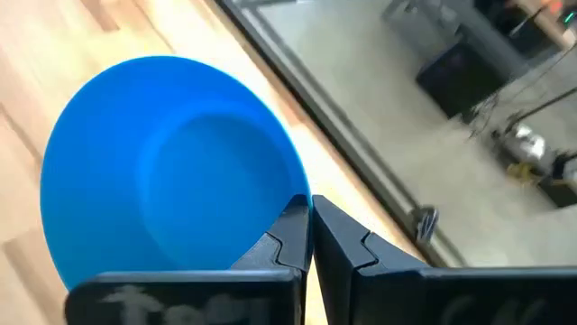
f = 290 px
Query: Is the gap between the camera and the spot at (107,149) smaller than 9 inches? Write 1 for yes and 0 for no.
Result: 1
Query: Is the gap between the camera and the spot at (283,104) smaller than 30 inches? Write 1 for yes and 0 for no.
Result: 1
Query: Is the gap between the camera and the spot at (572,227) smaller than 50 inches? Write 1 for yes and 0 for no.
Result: 0
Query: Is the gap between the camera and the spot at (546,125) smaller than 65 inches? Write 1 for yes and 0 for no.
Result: 0
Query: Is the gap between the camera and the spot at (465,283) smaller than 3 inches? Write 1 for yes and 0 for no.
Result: 1
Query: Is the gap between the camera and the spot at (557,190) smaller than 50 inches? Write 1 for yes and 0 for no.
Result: 0
